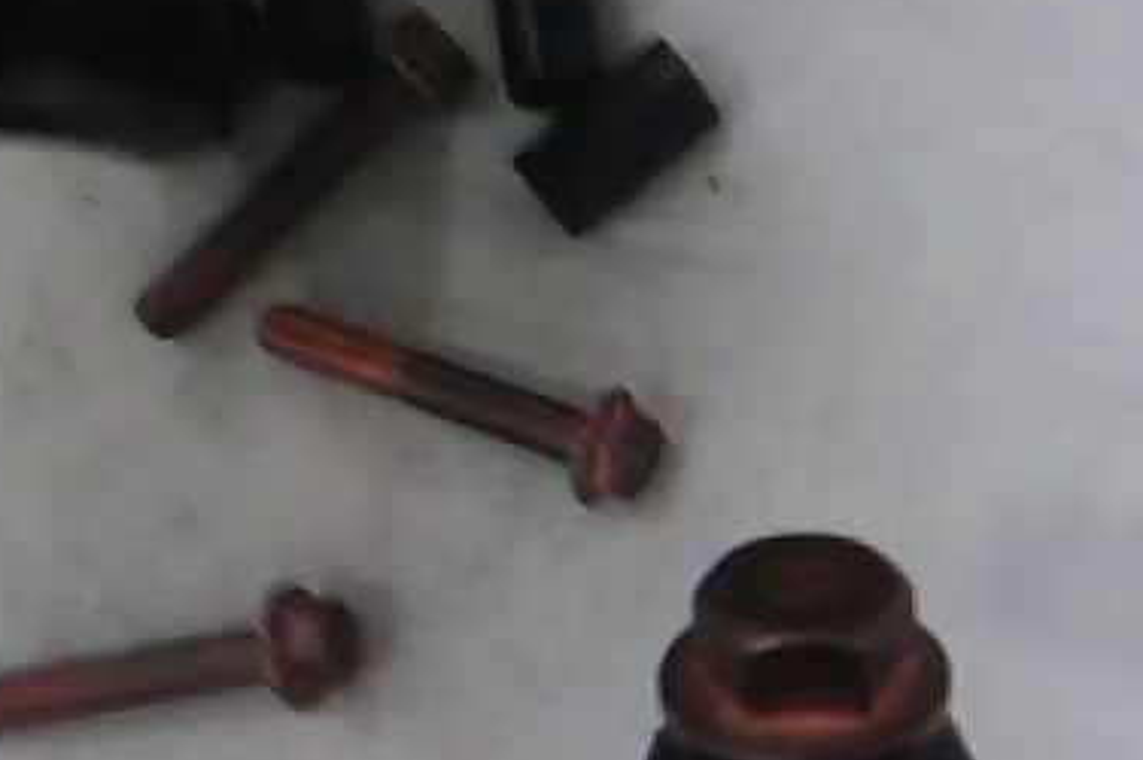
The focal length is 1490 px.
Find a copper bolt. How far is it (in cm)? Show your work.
Pixel: (305, 649)
Edge pixels: (10, 672), (361, 643)
Span in the image = √((361 - 10)² + (672 - 643)²) = 352 px
Actual span ≈ 6.2 cm
Distance = focal length × actual span / span in the image = 1490 × 6.2 / 352 = 26.2 cm
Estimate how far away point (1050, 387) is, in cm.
26.2
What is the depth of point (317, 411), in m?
0.272
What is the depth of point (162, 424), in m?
0.274
